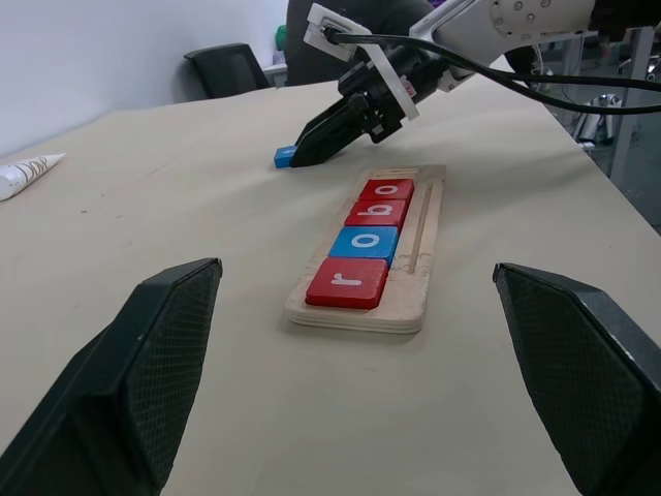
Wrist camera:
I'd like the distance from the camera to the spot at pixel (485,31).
about 30.2 cm
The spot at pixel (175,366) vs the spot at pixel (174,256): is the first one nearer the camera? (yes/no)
yes
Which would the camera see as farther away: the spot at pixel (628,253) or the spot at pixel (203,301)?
the spot at pixel (628,253)
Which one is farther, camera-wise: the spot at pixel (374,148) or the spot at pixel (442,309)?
the spot at pixel (374,148)
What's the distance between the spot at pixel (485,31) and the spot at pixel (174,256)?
about 28.1 cm
